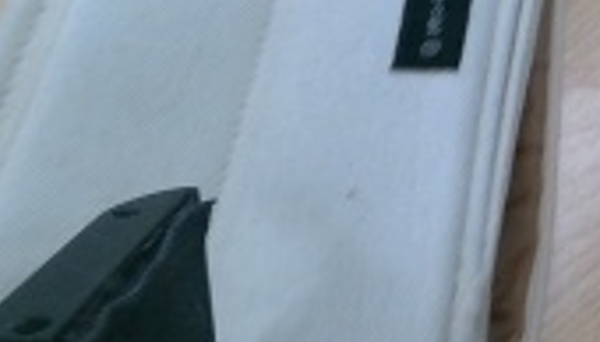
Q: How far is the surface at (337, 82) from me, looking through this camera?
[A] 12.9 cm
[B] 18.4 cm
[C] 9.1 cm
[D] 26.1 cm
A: B
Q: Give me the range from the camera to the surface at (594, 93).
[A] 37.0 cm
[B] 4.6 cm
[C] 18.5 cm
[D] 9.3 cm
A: C
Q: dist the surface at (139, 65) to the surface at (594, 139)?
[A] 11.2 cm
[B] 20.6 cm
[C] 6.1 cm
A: A
